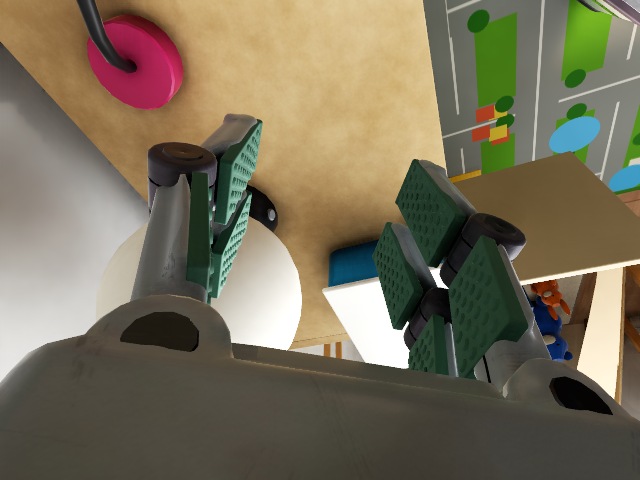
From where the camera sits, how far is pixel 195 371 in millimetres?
34

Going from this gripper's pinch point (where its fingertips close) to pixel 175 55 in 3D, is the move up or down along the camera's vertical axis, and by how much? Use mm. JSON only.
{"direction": "up", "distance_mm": 171}

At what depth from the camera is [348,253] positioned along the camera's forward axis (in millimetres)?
500

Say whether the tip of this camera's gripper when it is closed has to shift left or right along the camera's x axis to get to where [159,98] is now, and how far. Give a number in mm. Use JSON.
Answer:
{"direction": "left", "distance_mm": 165}

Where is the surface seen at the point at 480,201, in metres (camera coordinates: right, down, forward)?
(0.378, -0.091, 0.783)

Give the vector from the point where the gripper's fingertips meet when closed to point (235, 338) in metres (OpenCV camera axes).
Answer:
(-0.074, 0.094, 0.155)

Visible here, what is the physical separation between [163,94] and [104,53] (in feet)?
0.22

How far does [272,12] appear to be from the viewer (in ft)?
1.01

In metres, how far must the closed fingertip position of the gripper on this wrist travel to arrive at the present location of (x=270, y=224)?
0.34

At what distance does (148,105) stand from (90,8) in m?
0.11

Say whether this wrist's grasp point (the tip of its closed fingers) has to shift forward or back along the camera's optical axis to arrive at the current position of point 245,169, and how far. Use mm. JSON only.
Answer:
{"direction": "back", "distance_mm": 21}

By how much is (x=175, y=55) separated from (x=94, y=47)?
0.227 ft

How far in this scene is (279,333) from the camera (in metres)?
0.32

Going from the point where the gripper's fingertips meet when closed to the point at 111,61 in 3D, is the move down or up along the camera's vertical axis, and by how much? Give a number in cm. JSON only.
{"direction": "up", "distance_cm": 14.1}

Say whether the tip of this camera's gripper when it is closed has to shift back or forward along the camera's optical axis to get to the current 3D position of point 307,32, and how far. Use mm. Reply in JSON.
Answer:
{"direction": "forward", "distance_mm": 190}

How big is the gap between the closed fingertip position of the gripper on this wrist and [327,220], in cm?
35.3

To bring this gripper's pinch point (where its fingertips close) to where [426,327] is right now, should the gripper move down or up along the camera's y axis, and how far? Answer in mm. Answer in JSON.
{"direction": "down", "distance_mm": 38}

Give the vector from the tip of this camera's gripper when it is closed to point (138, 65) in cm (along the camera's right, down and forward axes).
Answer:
(-17.5, -15.6, 18.8)

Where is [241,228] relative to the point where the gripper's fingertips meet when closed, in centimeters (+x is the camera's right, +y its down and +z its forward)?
(-3.2, 0.5, 0.1)

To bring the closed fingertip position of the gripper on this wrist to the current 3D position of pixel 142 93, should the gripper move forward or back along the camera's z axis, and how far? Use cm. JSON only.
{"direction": "forward", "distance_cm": 20.6}
